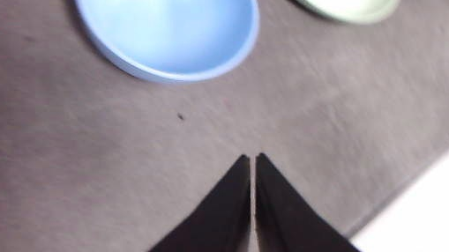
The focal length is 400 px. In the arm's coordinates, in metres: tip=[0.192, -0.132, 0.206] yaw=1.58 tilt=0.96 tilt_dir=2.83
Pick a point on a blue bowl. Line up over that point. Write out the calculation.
Blue bowl: pixel (168, 3)
Going straight down, the gripper lands at: (141, 244)
Gap right in the picture ≈ -0.007 m, after correcting for the viewing angle (in raw pixels, the point is right of the landing spot)
Gap up in the picture ≈ 0.190 m
Picture right, in the arm's axes = (cos(yaw), sin(yaw)) = (cos(1.58), sin(1.58)) = (-0.009, 1.000)
Picture up, in the arm's axes = (-sin(yaw), cos(yaw)) = (-1.000, -0.009)
Move = gap right × picture right + gap up × picture up = -0.007 × (-0.009, 1.000) + 0.190 × (-1.000, -0.009) = (-0.190, -0.009) m
Target = tip + move = (0.192, -0.132) + (-0.190, -0.009) = (0.002, -0.141) m
Length of the move = √((-0.190)² + (-0.009)²) = 0.190 m
Lined up already (within 0.02 m)? 0.190 ≥ 0.02, so no
